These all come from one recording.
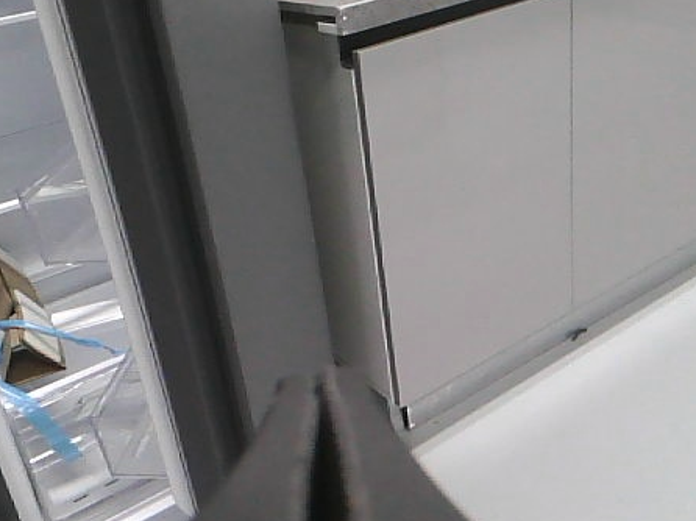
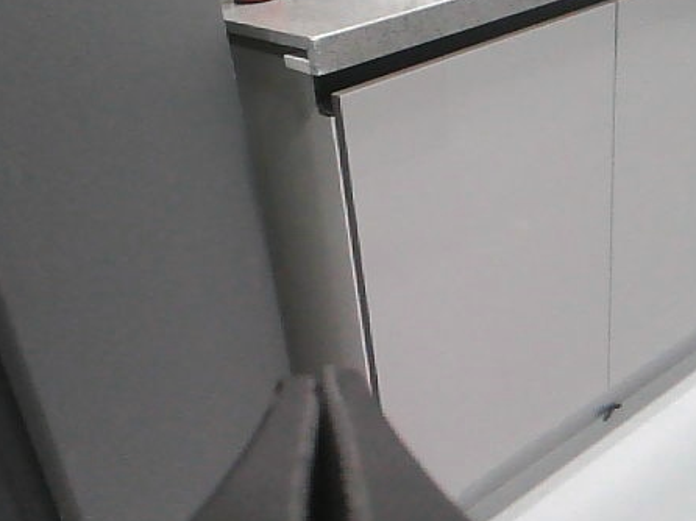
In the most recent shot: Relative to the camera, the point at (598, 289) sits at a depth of 1.29 meters.
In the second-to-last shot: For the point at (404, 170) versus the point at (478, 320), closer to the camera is the point at (404, 170).
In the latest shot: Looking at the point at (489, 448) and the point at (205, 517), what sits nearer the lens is the point at (205, 517).
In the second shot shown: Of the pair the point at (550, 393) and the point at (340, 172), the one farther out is the point at (550, 393).
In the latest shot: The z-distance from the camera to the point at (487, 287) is 1.10 meters.
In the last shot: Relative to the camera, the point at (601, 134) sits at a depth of 1.16 meters.
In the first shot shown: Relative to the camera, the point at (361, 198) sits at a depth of 1.25 meters.
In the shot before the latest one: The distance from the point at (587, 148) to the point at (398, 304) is 0.51 meters.
